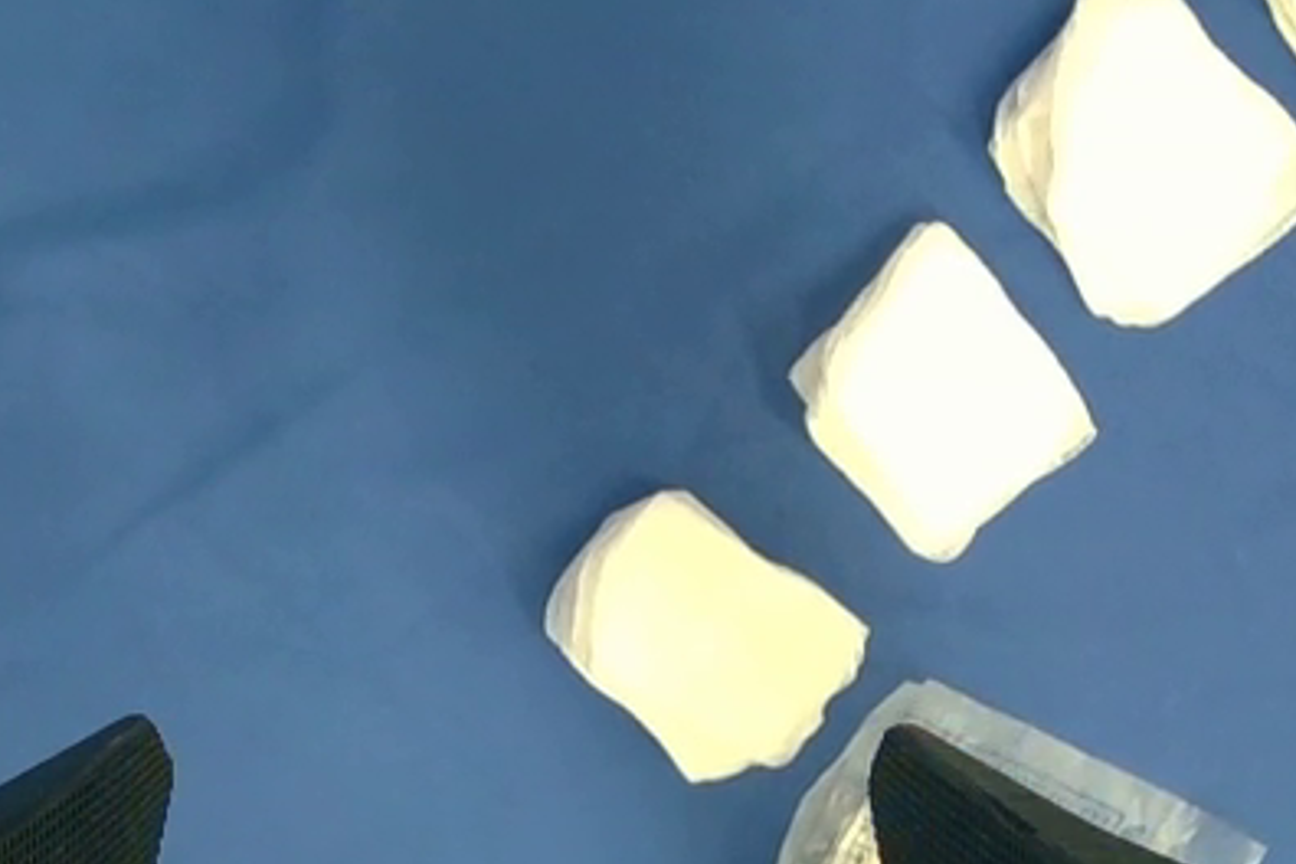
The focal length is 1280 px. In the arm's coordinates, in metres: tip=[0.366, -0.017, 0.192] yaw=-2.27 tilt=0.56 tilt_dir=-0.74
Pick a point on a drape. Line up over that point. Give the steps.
Drape: pixel (116, 266)
Where the gripper would land: (502, 445)
Offset right in the image ~ -0.090 m
Offset up in the image ~ 0.043 m
Image right, in the arm's axes = (cos(yaw), sin(yaw)) = (cos(-2.27), sin(-2.27)) = (-0.644, -0.765)
Image up, in the arm's axes = (-sin(yaw), cos(yaw)) = (0.765, -0.644)
Move = offset right * image right + offset up * image up = -0.090 * (-0.644, -0.765) + 0.043 * (0.765, -0.644) = (0.091, 0.041) m
New position = tip + move = (0.366, -0.017) + (0.091, 0.041) = (0.457, 0.024) m
Length of the move = sqrt(0.091**2 + 0.041**2) = 0.100 m
Lined up already (within 0.02 m)? 0.100 >= 0.02, so no
